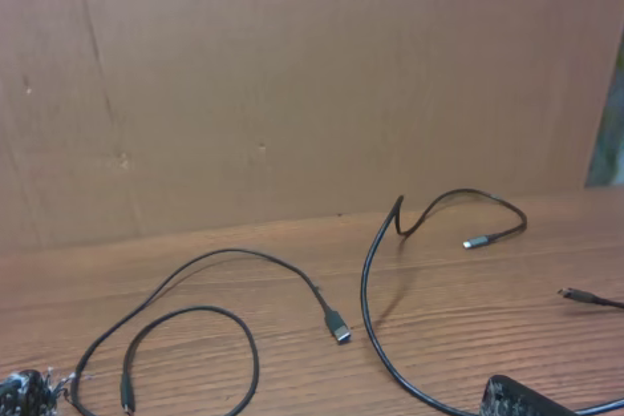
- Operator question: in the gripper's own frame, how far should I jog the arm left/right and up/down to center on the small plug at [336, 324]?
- 0.057 m right and 0.165 m down
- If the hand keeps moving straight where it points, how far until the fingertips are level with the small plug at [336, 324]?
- 0.254 m
